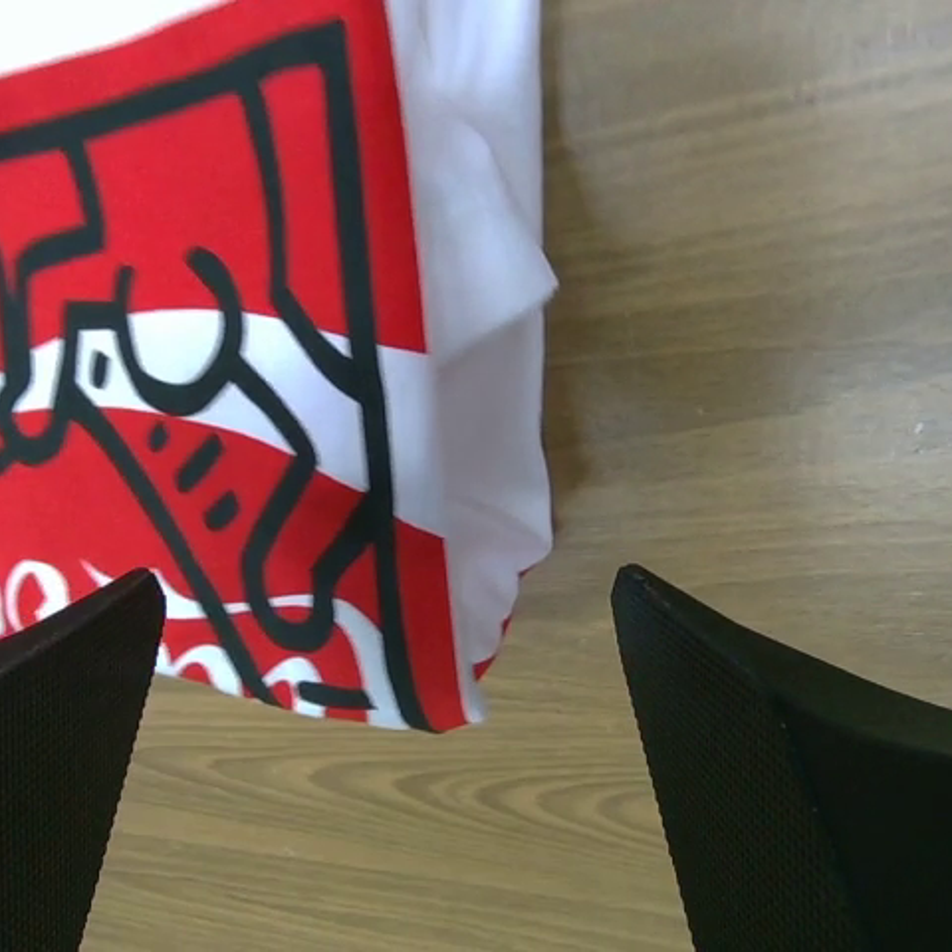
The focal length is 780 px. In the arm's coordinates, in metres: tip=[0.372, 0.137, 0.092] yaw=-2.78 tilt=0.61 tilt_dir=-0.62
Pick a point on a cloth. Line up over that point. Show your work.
Cloth: pixel (167, 286)
Spot straight below the gripper: (395, 567)
Gap right in the picture ≈ -0.064 m
Gap up in the picture ≈ 0.050 m
Picture right, in the arm's axes = (cos(yaw), sin(yaw)) = (cos(-2.78), sin(-2.78)) = (-0.935, -0.354)
Picture up, in the arm's axes = (-sin(yaw), cos(yaw)) = (0.354, -0.935)
Move = gap right * picture right + gap up * picture up = -0.064 * (-0.935, -0.354) + 0.050 * (0.354, -0.935) = (0.078, -0.024) m
New position = tip + move = (0.372, 0.137) + (0.078, -0.024) = (0.450, 0.113) m
Length of the move = sqrt(0.078^2 + (-0.024)^2) = 0.082 m
Lined up already (within 0.02 m)? 0.082 >= 0.02, so no
